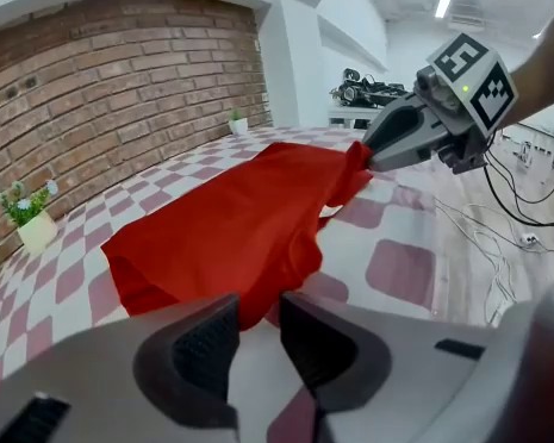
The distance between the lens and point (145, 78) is 43cm.
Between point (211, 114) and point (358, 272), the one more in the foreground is point (358, 272).
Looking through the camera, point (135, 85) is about 42cm away.
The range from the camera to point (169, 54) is 45cm.
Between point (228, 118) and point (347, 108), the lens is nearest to point (228, 118).
